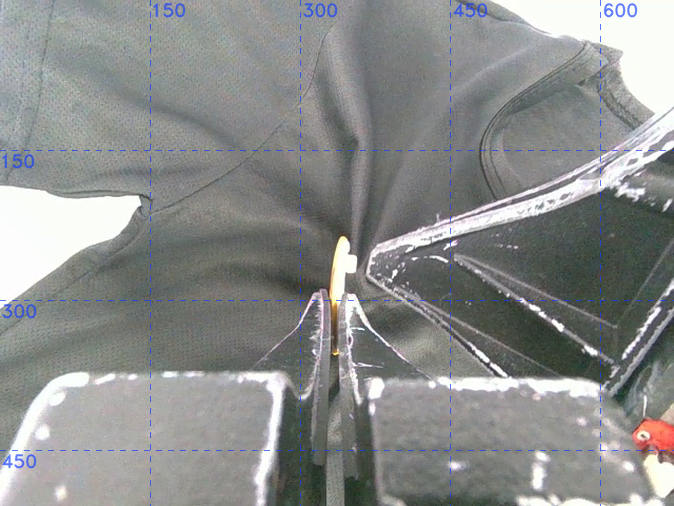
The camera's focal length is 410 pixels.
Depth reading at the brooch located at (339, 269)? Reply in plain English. 13.8 centimeters.
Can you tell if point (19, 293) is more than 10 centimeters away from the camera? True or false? true
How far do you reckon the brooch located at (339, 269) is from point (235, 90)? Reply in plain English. Straight line: 9.6 centimeters.
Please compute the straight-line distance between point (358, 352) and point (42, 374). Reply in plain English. They're about 12.7 centimeters apart.
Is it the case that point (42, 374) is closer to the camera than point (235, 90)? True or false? true
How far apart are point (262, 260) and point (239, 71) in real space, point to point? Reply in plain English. The distance is about 8.3 centimeters.
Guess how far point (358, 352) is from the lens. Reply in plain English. It's about 9.3 centimeters away.
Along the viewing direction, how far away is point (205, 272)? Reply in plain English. I'd say 16.3 centimeters.
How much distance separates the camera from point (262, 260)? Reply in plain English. Roughly 16.8 centimeters.
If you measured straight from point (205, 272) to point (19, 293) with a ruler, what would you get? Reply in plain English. Roughly 6.7 centimeters in a straight line.
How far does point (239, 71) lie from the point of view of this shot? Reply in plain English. About 17.7 centimeters from the camera.
